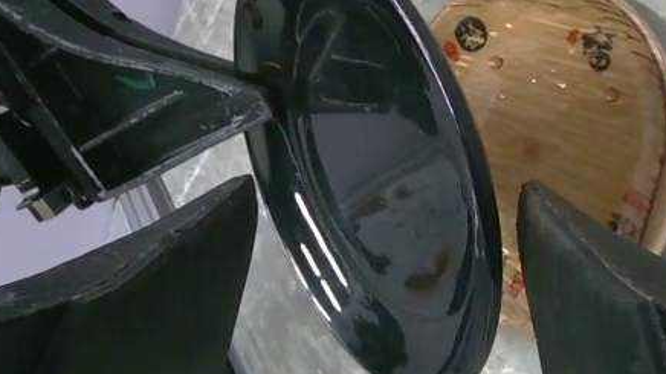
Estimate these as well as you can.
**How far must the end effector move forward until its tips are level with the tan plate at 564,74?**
Around 3.7 in

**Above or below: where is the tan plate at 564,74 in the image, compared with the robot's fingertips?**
Above

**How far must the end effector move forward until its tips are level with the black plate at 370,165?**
Around 1.5 in

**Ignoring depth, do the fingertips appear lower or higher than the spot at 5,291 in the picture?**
Higher

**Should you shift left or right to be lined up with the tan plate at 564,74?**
Right

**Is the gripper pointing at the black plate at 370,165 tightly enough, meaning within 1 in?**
No

